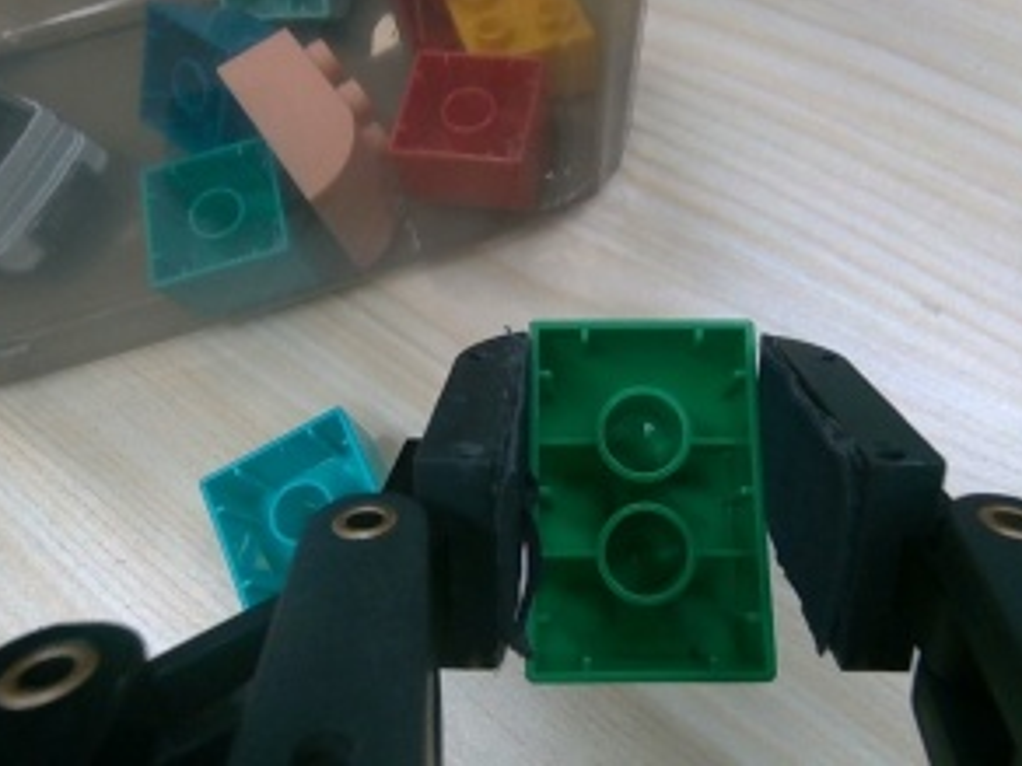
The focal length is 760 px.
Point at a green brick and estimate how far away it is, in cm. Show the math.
Location: (649, 613)
Endpoints: (652, 323), (652, 680)
Apparent size = 680 − 323 = 357 px
True size ≈ 4.4 cm
Depth = focal length × true size / apparent size = 760 × 4.4 / 357 = 9.4 cm
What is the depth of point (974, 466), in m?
0.166
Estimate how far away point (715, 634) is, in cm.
9.0
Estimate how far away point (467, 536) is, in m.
0.075
